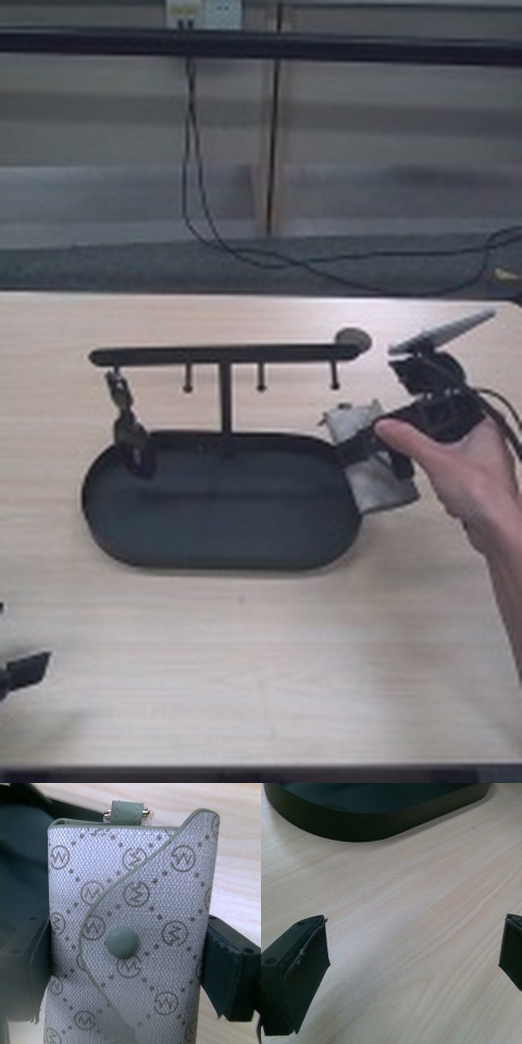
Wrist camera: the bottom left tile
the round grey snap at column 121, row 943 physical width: 1.0 cm
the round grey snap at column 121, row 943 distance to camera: 7.7 cm
